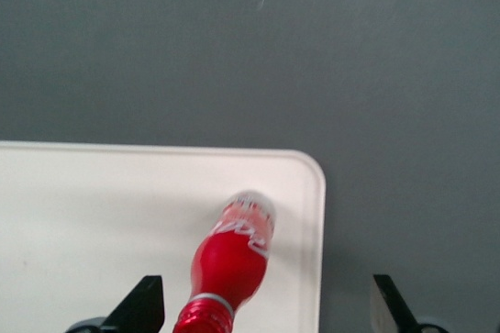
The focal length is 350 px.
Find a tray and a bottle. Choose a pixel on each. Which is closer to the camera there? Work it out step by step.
Tray: pixel (98, 215), depth ≈ 34.6 cm
Bottle: pixel (229, 266), depth ≈ 21.0 cm
Comparison: 21.0 < 34.6
Answer: bottle
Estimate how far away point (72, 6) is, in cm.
31.6
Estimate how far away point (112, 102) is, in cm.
33.0
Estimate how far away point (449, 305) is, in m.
0.36
